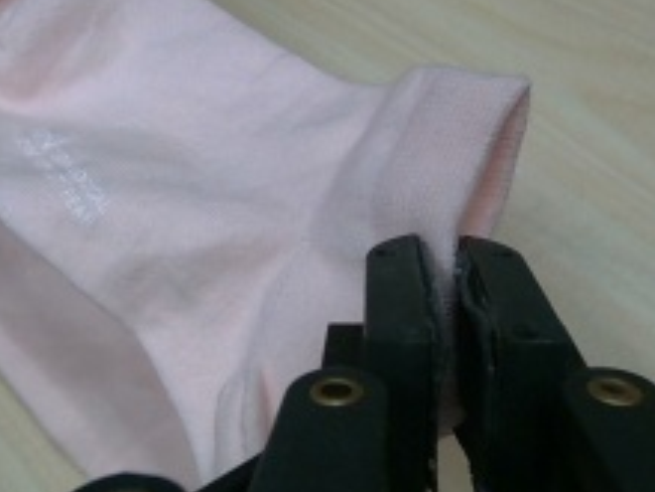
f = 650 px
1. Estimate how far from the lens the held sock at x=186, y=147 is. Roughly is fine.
0.15 m
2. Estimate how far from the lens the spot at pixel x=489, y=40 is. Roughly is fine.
0.22 m
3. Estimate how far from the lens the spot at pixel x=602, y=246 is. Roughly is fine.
0.18 m
